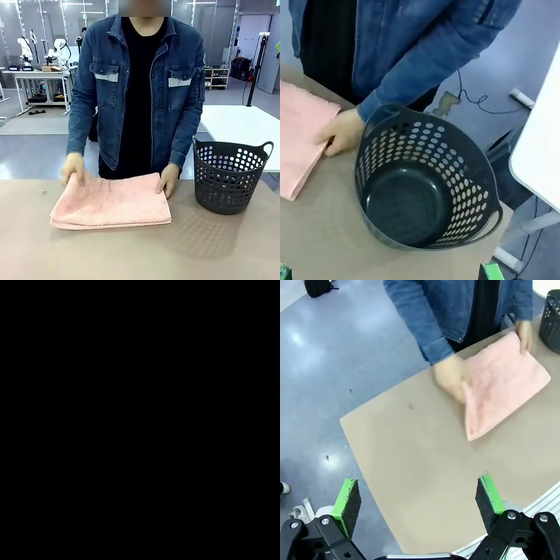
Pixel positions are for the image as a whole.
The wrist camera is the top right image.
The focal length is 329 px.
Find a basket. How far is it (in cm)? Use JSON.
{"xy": [426, 182], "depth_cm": 74.7}
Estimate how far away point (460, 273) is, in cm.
70.0
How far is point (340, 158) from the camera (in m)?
0.75
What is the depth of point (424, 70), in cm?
57.5
